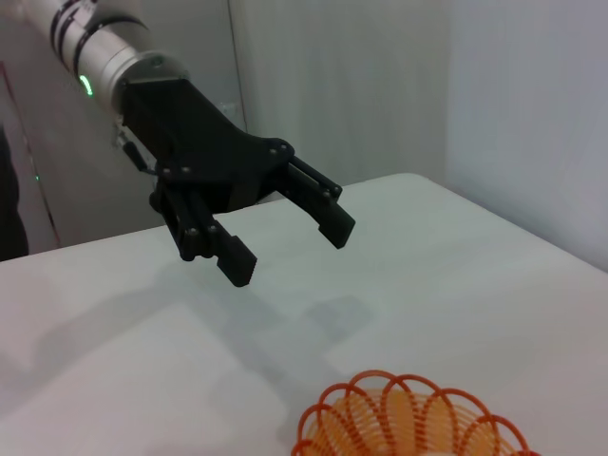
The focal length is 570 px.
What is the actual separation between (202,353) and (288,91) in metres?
1.020

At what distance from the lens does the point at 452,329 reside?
528 mm

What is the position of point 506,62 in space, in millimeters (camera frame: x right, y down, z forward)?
(235, -201, 694)

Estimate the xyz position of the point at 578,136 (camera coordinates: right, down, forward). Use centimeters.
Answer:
(28.6, -10.0, 62.2)

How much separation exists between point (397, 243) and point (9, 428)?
1.416ft

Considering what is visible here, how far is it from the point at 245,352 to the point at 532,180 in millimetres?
410

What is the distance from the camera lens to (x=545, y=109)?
25.77 inches

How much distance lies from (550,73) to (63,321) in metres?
0.572

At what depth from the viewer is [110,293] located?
61.0 cm

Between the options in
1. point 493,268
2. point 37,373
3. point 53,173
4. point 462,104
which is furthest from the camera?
point 53,173

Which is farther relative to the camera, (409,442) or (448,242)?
(448,242)

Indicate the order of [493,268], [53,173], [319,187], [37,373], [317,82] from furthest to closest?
[53,173], [317,82], [493,268], [37,373], [319,187]

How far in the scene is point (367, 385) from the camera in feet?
1.512

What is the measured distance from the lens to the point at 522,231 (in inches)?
27.37

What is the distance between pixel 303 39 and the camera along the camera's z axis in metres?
1.257

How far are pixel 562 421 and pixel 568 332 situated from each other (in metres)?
0.115

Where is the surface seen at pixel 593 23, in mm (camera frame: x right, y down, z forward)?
(279, -204, 572)

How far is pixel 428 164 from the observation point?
898 millimetres

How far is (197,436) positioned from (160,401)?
0.173ft

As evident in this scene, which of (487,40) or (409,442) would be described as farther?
(487,40)

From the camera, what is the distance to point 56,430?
437 millimetres

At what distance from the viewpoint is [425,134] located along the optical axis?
2.922 feet

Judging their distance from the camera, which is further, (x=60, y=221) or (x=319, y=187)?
(x=60, y=221)
